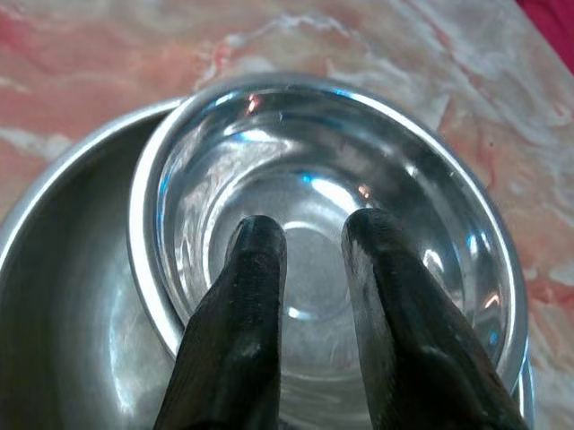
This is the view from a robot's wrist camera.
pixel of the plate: <64, 260>
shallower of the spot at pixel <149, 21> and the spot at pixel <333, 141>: The spot at pixel <333, 141>
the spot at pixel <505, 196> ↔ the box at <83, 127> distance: Not in this picture
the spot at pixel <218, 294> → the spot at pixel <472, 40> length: 41 cm
